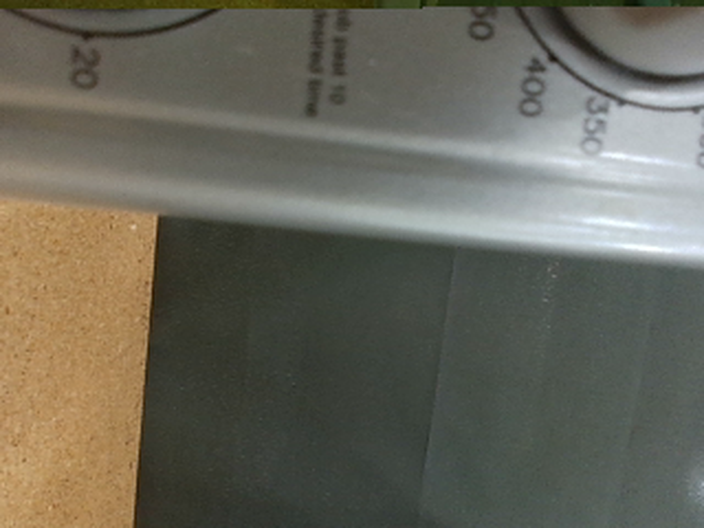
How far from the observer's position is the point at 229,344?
0.45 m

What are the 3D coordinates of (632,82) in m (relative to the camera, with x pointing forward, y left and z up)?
(0.075, -0.030, 0.020)

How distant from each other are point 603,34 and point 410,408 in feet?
1.28

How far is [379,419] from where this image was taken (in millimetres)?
446

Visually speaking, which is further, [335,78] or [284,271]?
[284,271]

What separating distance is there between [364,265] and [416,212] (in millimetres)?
360

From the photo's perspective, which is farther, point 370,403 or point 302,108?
point 370,403

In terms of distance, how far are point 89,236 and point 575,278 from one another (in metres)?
0.28

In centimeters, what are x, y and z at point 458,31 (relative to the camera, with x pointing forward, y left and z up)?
(7.2, -1.0, 2.4)

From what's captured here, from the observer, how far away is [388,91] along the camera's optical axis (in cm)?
7.2

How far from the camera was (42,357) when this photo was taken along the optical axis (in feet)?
1.01

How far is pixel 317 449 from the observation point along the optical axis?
1.490ft

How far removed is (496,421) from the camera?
0.44 m

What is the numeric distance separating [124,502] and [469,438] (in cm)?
23.1

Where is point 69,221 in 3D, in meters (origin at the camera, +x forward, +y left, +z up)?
(0.317, 0.137, 0.019)

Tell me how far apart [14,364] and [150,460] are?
0.20 metres

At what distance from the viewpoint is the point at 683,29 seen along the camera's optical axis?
7.2 centimetres

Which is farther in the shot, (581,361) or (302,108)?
(581,361)

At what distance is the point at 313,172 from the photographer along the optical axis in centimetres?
7.3

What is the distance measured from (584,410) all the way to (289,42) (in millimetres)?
408

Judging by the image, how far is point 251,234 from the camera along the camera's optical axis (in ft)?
1.44
